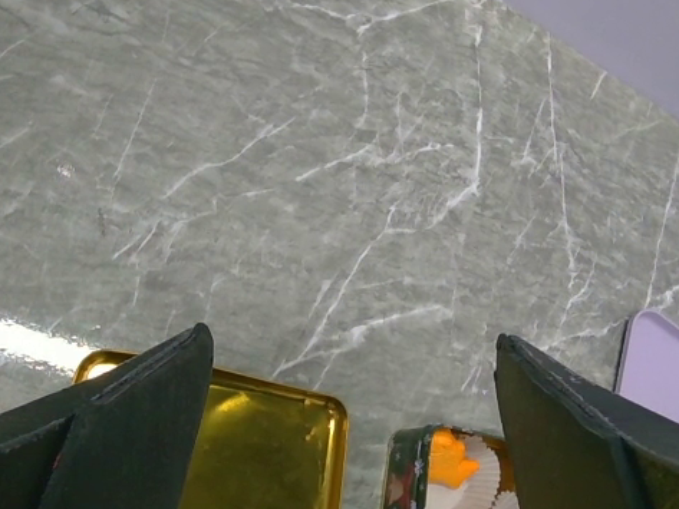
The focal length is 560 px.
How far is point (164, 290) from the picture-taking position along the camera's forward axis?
380 millimetres

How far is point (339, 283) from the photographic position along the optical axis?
0.434 metres

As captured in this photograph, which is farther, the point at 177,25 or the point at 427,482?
the point at 177,25

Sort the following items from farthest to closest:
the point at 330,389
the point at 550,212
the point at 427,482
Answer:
the point at 550,212, the point at 330,389, the point at 427,482

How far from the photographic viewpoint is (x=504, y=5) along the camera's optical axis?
638 millimetres

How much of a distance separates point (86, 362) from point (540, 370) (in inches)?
12.05

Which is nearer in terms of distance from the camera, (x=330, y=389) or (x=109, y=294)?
(x=109, y=294)

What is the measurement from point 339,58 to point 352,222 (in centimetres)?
16.1

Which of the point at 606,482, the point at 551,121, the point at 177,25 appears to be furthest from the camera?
the point at 551,121

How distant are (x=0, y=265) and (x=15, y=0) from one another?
0.195 meters

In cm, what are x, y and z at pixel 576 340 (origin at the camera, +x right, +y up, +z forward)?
(22.3, -8.1, 51.2)

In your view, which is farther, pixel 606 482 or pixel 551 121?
pixel 551 121

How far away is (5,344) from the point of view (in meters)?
0.334

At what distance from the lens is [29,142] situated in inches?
14.93

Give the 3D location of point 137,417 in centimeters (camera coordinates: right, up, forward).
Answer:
(-3.8, -3.0, 10.5)

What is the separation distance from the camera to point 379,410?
16.17 inches

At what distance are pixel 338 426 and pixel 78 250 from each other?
0.680ft

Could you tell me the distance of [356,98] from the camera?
504mm

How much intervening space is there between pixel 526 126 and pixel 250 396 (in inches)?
15.81

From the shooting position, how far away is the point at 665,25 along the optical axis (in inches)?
24.33

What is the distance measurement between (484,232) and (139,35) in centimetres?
32.7

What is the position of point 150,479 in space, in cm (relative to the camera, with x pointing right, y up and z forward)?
(-3.7, -4.5, 11.1)

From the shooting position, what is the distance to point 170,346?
0.131 metres
